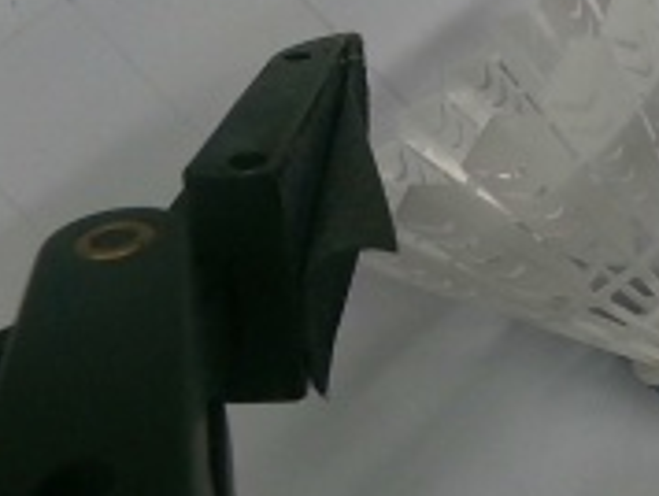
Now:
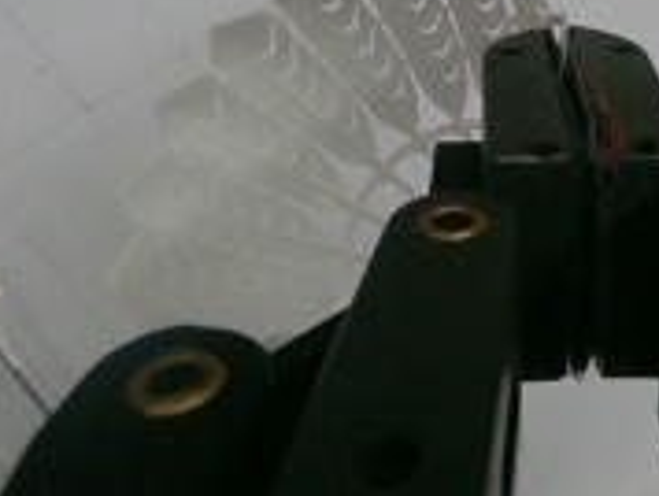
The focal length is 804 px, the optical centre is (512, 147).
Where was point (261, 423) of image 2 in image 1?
on the gripper
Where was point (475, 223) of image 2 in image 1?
on the gripper
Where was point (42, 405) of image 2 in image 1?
out of view
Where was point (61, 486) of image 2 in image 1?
on the gripper
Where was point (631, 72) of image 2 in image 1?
on the gripper
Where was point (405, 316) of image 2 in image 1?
on the gripper
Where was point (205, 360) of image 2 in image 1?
on the gripper
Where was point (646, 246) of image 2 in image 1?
on the gripper
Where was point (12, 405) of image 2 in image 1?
out of view
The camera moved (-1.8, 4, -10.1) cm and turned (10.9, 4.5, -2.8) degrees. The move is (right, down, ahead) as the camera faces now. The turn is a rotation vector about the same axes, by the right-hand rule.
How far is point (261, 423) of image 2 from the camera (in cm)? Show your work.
Match in image 1: it moves with the camera, so can't triangulate
Estimated depth ≈ 6.0 cm
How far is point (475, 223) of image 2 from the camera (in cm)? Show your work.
Match in image 1: it moves with the camera, so can't triangulate
Estimated depth ≈ 8.0 cm
